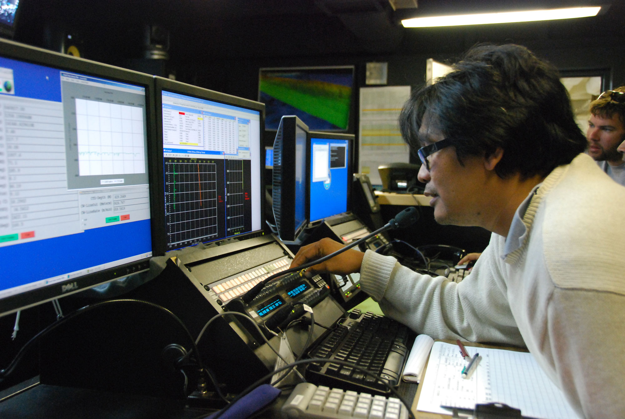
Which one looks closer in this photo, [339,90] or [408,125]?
[408,125]

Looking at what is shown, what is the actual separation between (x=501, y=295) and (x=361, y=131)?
130 inches

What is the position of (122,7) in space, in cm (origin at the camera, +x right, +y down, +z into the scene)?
(-170, -180, 387)

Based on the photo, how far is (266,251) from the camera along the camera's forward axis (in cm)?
116

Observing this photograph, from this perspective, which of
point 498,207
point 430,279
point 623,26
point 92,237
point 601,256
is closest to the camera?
point 601,256

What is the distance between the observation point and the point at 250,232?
115 cm

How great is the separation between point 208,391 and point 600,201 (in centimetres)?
72

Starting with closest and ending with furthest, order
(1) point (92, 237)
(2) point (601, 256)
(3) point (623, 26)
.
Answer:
(2) point (601, 256) → (1) point (92, 237) → (3) point (623, 26)

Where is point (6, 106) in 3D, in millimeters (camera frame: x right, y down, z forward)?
(-402, -135, 568)

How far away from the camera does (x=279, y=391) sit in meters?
0.67

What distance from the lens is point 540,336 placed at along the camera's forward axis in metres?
0.65

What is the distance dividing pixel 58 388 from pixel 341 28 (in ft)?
13.2

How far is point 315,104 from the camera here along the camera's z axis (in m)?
4.29

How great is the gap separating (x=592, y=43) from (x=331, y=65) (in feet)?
7.41

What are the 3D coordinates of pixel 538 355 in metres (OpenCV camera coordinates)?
(0.39, 0.25, 0.74)

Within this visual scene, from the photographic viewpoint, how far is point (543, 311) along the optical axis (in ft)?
2.06

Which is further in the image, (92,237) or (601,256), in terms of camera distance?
(92,237)

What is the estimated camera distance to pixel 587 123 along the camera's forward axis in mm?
3061

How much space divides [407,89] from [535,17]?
1.22m

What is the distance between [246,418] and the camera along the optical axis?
631 mm

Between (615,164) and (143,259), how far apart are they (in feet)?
8.77

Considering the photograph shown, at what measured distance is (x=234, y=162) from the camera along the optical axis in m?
1.06

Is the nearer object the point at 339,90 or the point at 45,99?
the point at 45,99
